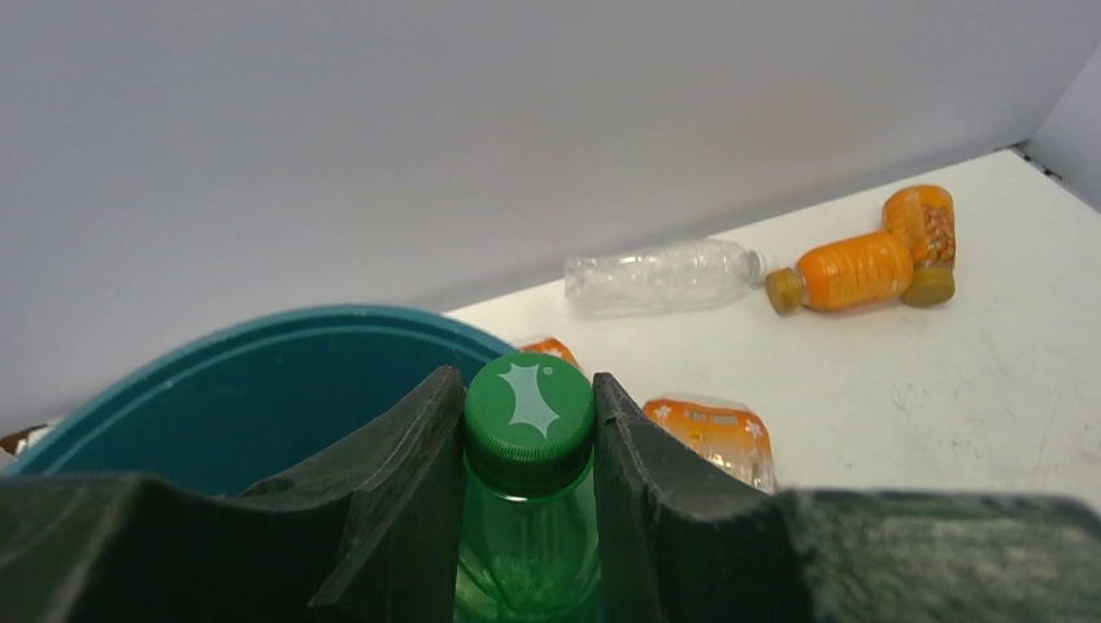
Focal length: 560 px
Along the camera's depth axis, is the green bottle at x=529, y=557 closer or farther than the crushed orange bottle at x=851, y=273?
a: farther b: closer

b

The green bottle at x=529, y=557 stays where it is. Does the crushed orange bottle at x=851, y=273 need to move up or down in the image to get there?
a: up b: down

b

Does the crushed orange bottle at x=851, y=273 come in narrower than 8.6 cm?
a: Yes b: No

a

Does the crushed orange bottle at x=851, y=273 have to move left or right to be centred horizontally in the picture?
a: right b: left

b

For a robot that picked up the green bottle at x=529, y=557, which way would it carry it to reach the crushed orange bottle at x=851, y=273, left or right in the frame?
a: left b: right

b

